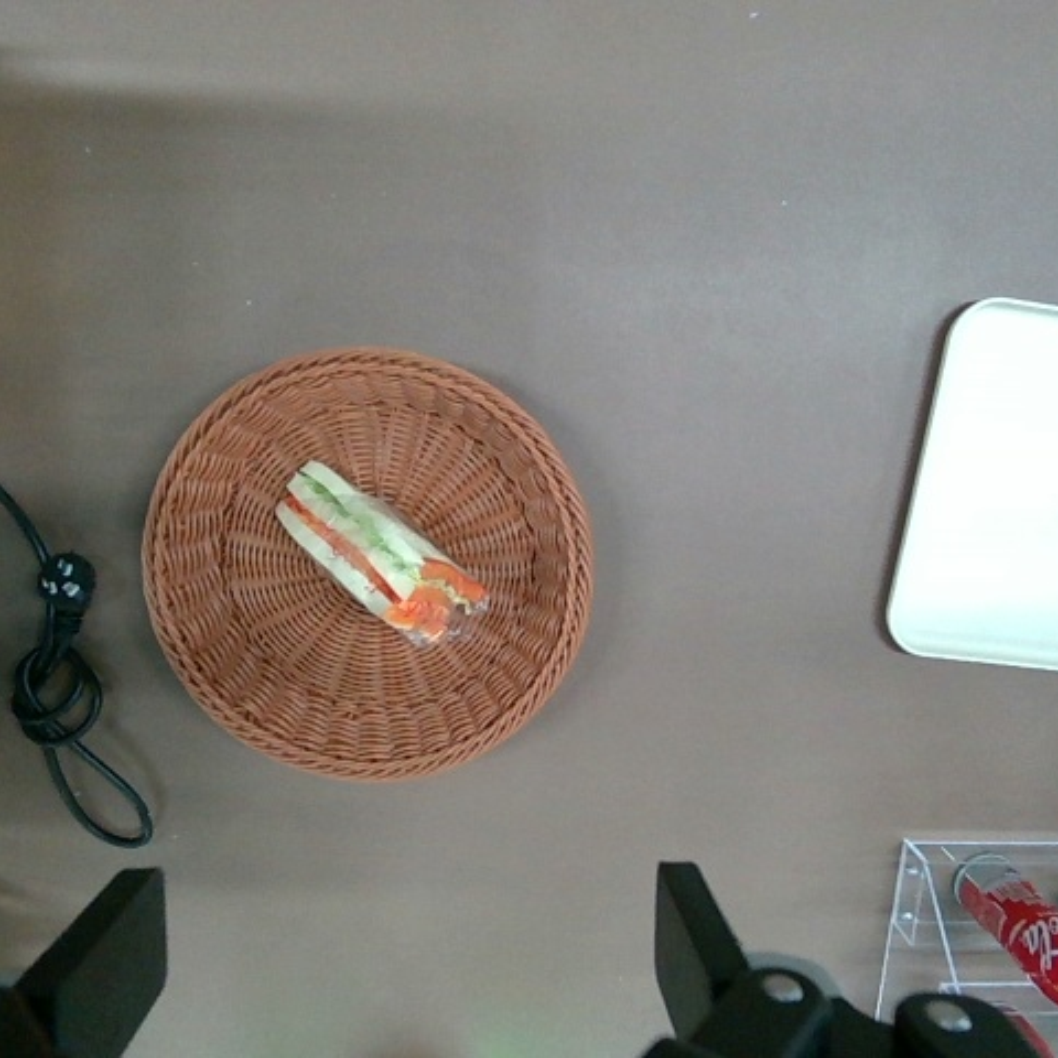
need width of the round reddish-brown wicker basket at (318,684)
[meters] 0.296 m
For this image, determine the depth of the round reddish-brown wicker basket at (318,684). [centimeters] 60.8 cm
